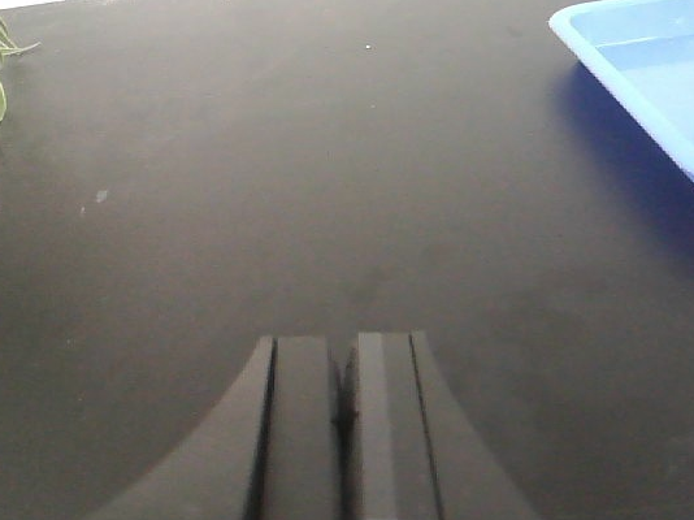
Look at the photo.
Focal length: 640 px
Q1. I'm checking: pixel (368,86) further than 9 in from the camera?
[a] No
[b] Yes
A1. b

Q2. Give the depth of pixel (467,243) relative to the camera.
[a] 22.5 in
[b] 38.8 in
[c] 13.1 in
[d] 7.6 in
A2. c

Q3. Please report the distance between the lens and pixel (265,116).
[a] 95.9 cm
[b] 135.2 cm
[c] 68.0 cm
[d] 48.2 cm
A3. d

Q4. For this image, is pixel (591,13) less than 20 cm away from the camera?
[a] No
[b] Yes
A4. a

